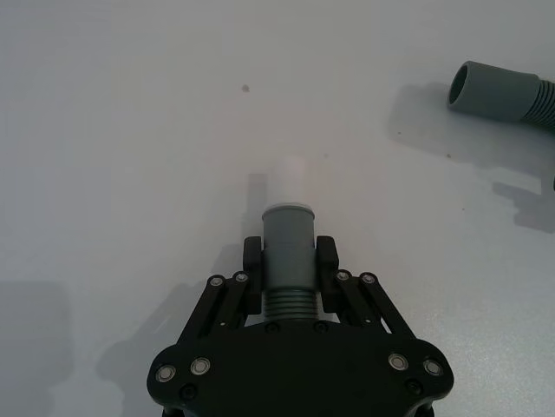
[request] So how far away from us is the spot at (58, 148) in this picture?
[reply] About 8.1 inches.
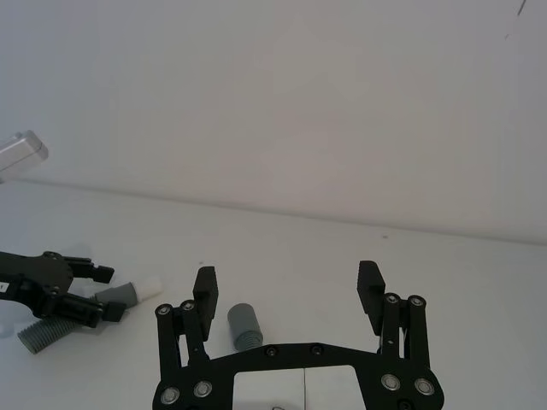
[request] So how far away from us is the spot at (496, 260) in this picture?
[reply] About 18.8 inches.
